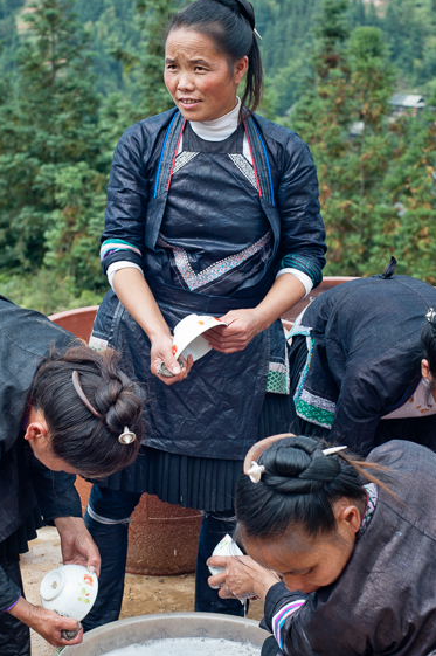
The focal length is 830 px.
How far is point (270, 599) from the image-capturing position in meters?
1.63

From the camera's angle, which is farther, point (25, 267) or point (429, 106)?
point (25, 267)

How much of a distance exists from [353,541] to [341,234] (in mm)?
13784

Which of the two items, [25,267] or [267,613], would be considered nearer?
[267,613]

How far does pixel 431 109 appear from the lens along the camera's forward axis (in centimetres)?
1317

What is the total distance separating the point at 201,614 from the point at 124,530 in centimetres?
35

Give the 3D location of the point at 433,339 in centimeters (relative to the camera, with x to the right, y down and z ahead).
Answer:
(53, 3, 207)

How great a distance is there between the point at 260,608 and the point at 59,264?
14.3 m

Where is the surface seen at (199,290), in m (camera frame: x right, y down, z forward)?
(-0.05, -0.10, 2.33)

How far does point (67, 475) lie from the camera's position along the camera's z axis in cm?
227

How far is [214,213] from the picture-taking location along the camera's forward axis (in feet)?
7.57

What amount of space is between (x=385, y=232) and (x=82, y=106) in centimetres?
825

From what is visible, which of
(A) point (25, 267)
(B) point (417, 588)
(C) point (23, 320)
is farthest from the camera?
(A) point (25, 267)

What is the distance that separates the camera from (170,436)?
2.36 metres

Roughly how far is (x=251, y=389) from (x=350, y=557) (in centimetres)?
104

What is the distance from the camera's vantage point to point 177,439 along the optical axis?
2.35 metres

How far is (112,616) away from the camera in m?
2.51

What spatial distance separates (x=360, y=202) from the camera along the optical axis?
14.9 m

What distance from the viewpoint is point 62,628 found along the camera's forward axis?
1.98m

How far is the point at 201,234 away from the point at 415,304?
63 centimetres

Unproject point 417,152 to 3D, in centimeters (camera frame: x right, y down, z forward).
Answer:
(319, -280, 1354)

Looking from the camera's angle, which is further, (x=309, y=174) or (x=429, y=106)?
(x=429, y=106)

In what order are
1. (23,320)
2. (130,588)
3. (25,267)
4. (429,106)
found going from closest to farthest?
1. (23,320)
2. (130,588)
3. (429,106)
4. (25,267)
